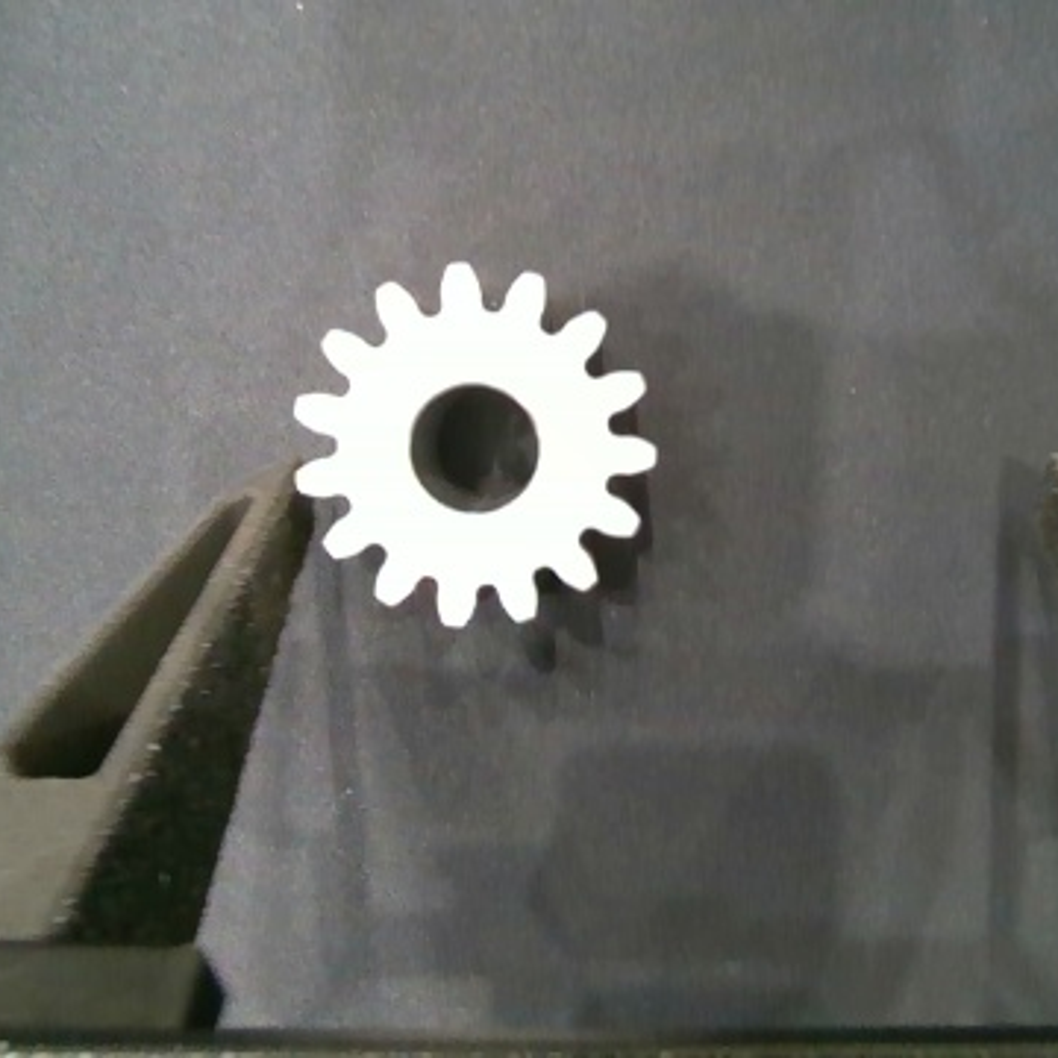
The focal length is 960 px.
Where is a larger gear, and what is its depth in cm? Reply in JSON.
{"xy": [459, 351], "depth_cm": 11.0}
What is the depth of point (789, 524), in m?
0.138
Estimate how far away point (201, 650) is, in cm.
9.0
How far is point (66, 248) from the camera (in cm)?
13.1
